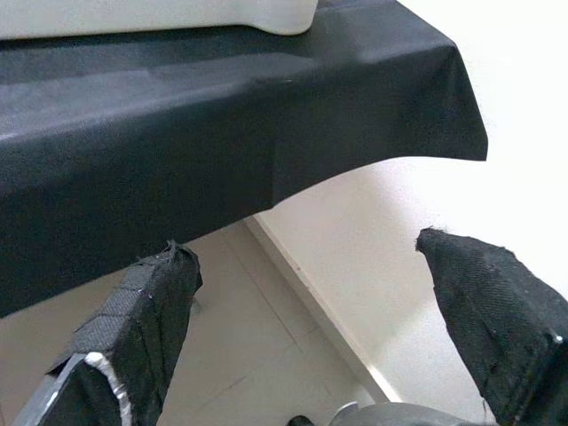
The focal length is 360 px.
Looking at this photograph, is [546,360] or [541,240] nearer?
[546,360]

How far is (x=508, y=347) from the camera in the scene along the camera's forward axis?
7.0cm

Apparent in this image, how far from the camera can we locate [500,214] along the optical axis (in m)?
0.430

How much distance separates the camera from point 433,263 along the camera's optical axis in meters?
0.101

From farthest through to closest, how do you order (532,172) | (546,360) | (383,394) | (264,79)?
(383,394)
(532,172)
(264,79)
(546,360)

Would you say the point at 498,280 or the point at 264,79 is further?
the point at 264,79

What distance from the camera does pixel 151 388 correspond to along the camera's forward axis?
7.4cm

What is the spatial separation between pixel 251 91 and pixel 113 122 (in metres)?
0.078

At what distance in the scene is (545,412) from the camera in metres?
0.066

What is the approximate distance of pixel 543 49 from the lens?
13.03 inches

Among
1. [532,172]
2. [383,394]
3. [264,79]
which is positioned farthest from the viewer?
[383,394]

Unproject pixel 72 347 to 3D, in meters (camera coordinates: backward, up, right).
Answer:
(-0.062, -0.023, -0.037)

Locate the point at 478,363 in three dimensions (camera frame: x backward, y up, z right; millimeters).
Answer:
(-80, -33, 42)

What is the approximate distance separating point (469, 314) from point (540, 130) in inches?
14.34

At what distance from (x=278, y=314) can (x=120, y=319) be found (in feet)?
2.788

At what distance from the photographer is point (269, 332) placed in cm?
86.3

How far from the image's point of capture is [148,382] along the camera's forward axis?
0.073 meters

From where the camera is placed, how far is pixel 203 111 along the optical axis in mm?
195

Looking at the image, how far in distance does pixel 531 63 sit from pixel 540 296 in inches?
14.38

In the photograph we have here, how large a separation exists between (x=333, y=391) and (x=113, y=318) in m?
0.869

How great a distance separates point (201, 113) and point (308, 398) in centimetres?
78.8

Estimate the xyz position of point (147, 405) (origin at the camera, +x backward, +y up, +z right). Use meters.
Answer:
(-0.073, -0.039, -0.028)

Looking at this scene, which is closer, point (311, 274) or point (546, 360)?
point (546, 360)
